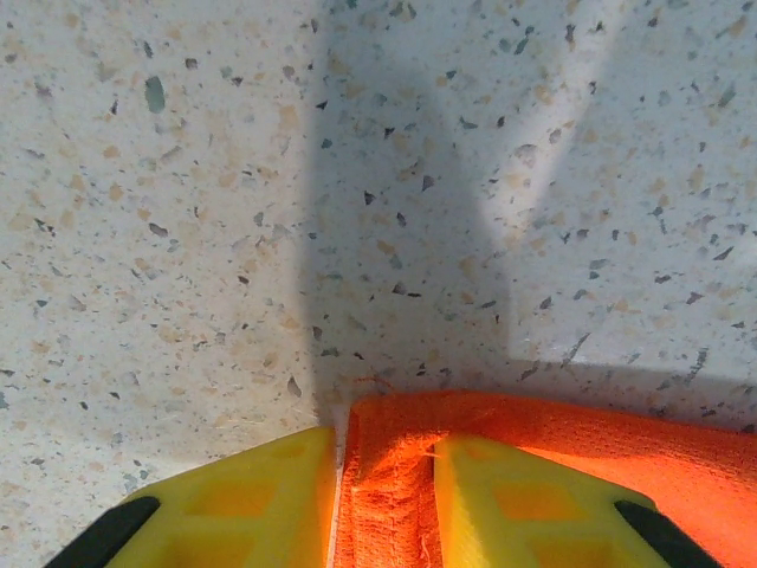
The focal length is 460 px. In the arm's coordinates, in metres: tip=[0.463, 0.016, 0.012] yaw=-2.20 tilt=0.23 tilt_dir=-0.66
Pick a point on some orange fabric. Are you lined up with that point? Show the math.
Orange fabric: pixel (698, 472)
Where the gripper would land: (384, 452)
Gap right in the image ≈ 0.059 m
Gap up in the image ≈ 0.001 m
Image right, in the arm's axes = (cos(yaw), sin(yaw)) = (cos(-2.20), sin(-2.20)) = (-0.589, -0.808)
Image up, in the arm's axes = (-sin(yaw), cos(yaw)) = (0.808, -0.589)
Move = gap right * image right + gap up * image up = 0.059 * (-0.589, -0.808) + 0.001 * (0.808, -0.589) = (-0.034, -0.048) m
Goal = tip + move = (0.463, 0.016) + (-0.034, -0.048) = (0.429, -0.032) m
Length of the move = sqrt((-0.034)^2 + (-0.048)^2) = 0.059 m
Lined up (within 0.02 m)? 0.059 >= 0.02, so no
